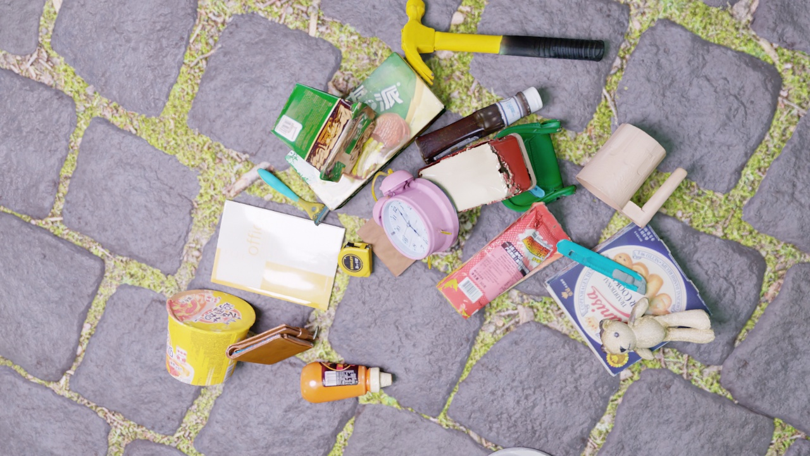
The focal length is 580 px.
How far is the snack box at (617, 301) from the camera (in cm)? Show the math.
Edges: (577, 330), (676, 260)
True span across the line of sight ≈ 18.9 cm
Span in the image = √((676 - 577)² + (330 - 260)²) = 121 px
Depth = focal length · true span / span in the image = 580 · 18.9 / 121 = 90.6 cm
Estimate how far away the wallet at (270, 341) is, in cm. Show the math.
Edges: (235, 360), (311, 331)
True span across the line of sight ≈ 12.9 cm
Span in the image = √((311 - 235)² + (360 - 331)²) = 81 px
Depth = focal length · true span / span in the image = 580 · 12.9 / 81 = 92.4 cm
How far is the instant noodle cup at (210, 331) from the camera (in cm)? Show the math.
Edges: (206, 289), (206, 386)
True span across the line of sight ≈ 15.7 cm
Span in the image = 386 - 289 = 97 px
Depth = focal length · true span / span in the image = 580 · 15.7 / 97 = 93.9 cm
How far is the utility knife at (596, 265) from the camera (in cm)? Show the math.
Edges: (557, 242), (646, 288)
True span across the line of sight ≈ 15.0 cm
Span in the image = √((646 - 557)² + (288 - 242)²) = 100 px
Depth = focal length · true span / span in the image = 580 · 15.0 / 100 = 87.0 cm
